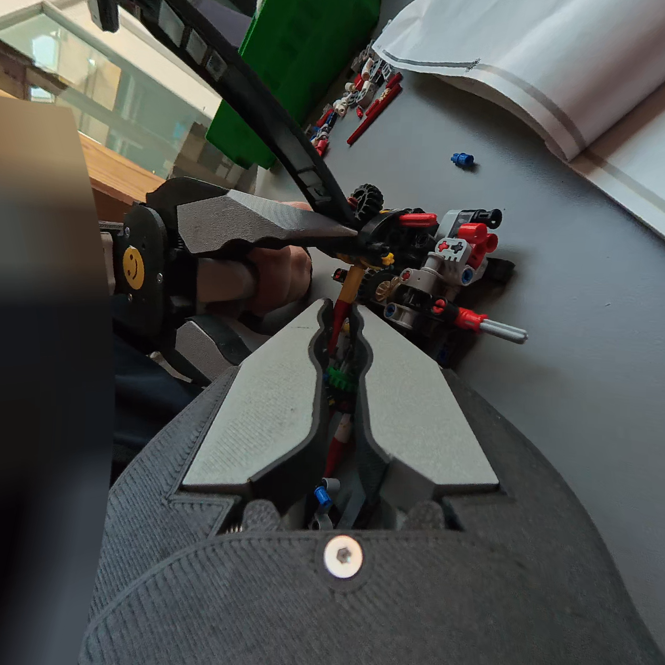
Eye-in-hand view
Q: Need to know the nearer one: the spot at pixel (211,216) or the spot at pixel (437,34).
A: spot at pixel (211,216)
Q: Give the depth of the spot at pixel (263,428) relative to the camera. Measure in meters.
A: 0.076
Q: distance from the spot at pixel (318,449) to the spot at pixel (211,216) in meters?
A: 0.126
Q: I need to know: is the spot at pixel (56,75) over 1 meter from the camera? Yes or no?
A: yes
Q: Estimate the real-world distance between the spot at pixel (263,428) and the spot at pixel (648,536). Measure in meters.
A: 0.096
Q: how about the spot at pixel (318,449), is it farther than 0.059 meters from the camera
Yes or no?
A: yes
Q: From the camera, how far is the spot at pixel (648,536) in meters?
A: 0.074
